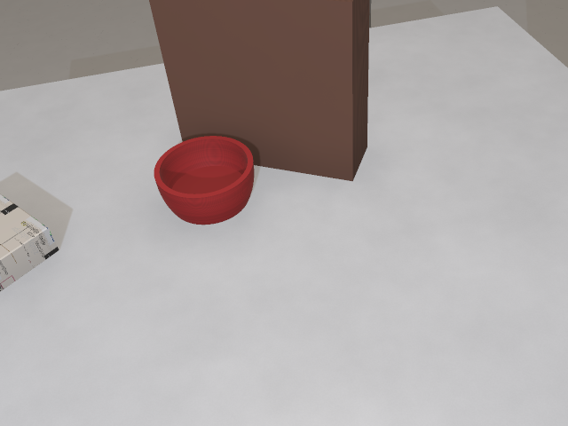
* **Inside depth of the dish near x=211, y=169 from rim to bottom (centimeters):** 2.4
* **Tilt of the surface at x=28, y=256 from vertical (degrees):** 0
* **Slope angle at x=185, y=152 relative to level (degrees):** 87
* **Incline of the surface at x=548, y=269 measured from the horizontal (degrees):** 0
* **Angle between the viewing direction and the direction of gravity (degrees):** 48
